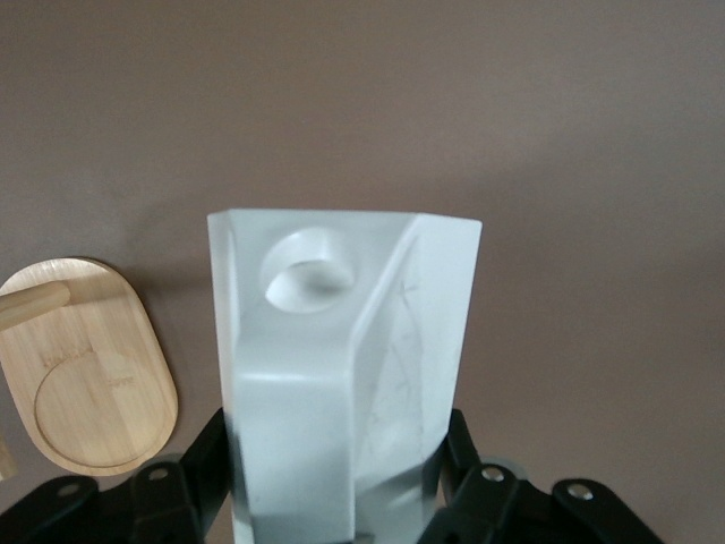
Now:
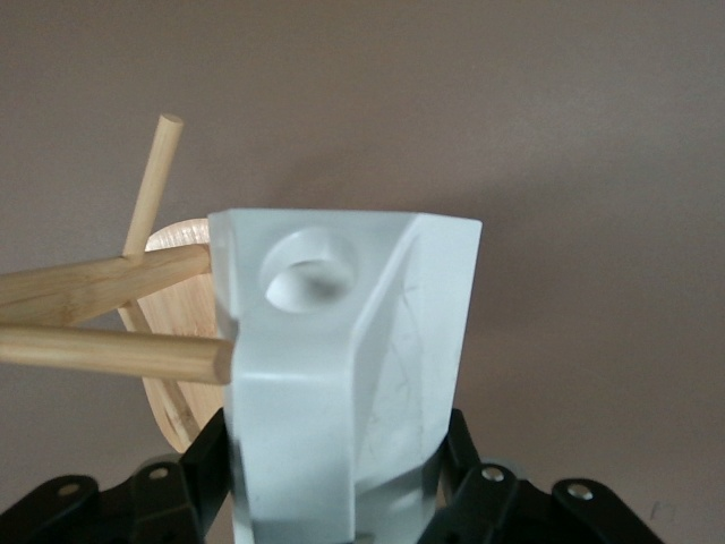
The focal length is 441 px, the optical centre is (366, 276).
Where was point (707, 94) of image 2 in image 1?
[507, 143]
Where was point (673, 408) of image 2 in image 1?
[493, 405]
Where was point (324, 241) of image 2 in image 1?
moved
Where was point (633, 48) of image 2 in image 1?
[442, 104]
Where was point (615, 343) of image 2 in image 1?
hidden
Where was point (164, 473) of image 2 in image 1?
on the gripper
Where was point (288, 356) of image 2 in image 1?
moved
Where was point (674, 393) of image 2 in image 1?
[493, 393]
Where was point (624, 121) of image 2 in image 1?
[438, 166]
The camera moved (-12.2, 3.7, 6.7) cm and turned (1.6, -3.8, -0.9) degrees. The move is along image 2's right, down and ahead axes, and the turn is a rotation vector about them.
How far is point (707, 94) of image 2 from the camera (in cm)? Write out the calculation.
Match in image 1: (507, 143)
Lens distortion: small
With the camera's turn undone = (507, 143) rotated by (-1.6, 3.8, 0.9) degrees = (541, 156)
Disparity in x = 541 - 707 = -166 px
Pixels from centre = 541 - 366 = 175 px
Depth = (focal length * move right - pixels from centre * move ahead) / disparity = (441 * (-12.2) - 175 * 6.7) / (-166) = (-5380.2 - 1172.5) / (-166) = -6552.7 / (-166) = 39.5 cm
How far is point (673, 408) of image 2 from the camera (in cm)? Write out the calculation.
Match in image 1: (493, 405)
Lens distortion: small
With the camera's turn undone = (493, 405) rotated by (-1.6, 3.8, 0.9) degrees = (524, 424)
Disparity in x = 524 - 673 = -149 px
Pixels from centre = 524 - 366 = 158 px
Depth = (focal length * move right - pixels from centre * move ahead) / disparity = (441 * (-12.2) - 158 * 6.7) / (-149) = (-5380.2 - 1058.6) / (-149) = -6438.8 / (-149) = 43.2 cm
